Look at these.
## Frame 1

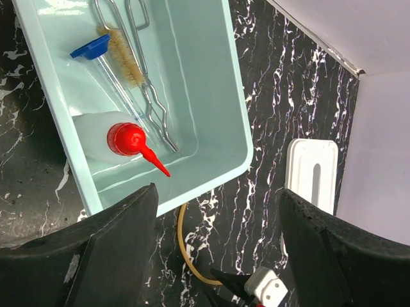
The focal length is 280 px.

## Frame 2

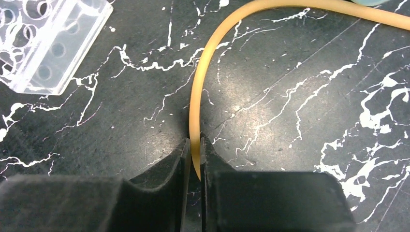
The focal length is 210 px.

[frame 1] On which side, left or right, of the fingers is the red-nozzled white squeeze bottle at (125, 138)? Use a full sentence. With the gripper as reference, the red-nozzled white squeeze bottle at (125, 138) sits to the left.
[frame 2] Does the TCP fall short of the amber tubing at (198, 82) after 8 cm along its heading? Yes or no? no
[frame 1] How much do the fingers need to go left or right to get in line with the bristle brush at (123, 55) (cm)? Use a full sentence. Measured left/right from the fingertips, the bristle brush at (123, 55) sits 12.8 cm to the left.
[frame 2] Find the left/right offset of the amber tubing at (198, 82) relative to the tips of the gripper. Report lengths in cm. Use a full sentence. Lining my fingers up with the amber tubing at (198, 82) takes a sideways move of 0.3 cm to the right.
